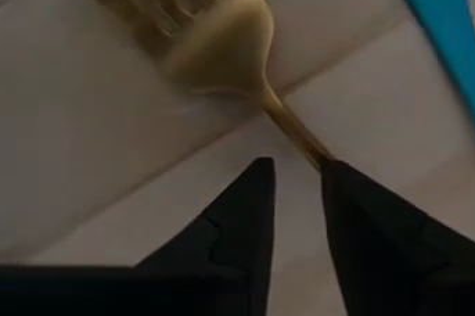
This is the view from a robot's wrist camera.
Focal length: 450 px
<question>How far do the arm's fingertips sit from the gold fork at (180, 9)?
a: 1.3 centimetres
b: 2.5 centimetres
c: 5.0 centimetres</question>
<answer>c</answer>
